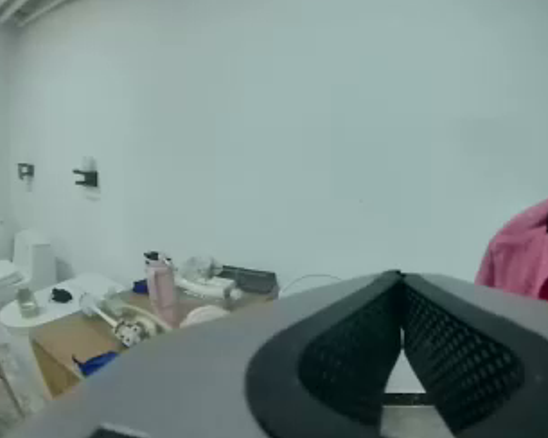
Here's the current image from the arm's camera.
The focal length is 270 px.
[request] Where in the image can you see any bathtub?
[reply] I can't tell, because I don't see any bathtub.
